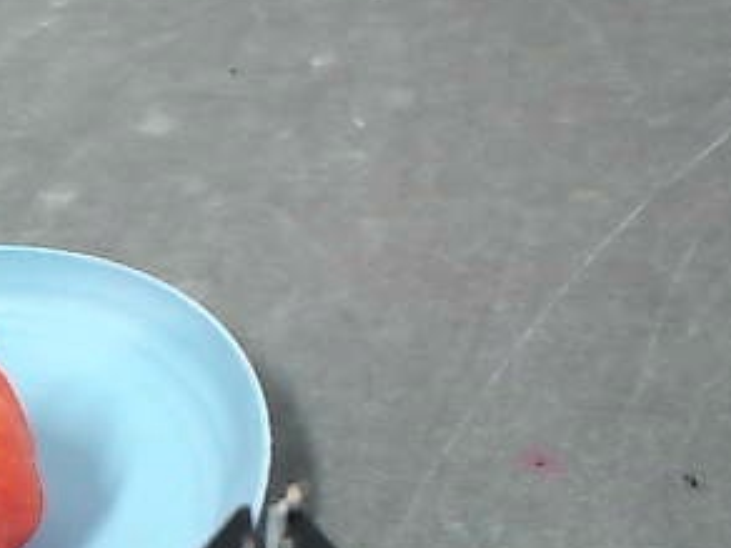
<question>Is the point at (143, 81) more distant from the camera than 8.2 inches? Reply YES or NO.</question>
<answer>YES.</answer>
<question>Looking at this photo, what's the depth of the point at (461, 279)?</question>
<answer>About 14.5 inches.</answer>
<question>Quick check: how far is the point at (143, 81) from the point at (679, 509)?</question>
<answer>About 12.5 inches.</answer>
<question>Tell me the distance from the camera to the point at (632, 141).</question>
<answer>About 17.2 inches.</answer>
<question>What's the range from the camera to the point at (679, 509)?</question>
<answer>About 11.3 inches.</answer>
